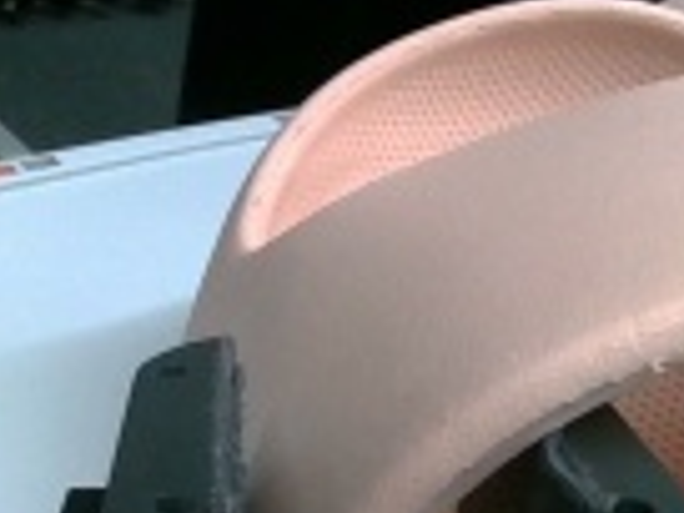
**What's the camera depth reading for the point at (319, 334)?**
0.099 m

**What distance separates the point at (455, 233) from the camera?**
0.097 m

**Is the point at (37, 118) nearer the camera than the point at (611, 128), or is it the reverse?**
the point at (611, 128)

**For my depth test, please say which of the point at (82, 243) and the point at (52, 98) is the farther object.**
the point at (52, 98)

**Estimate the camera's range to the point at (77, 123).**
2.136 m

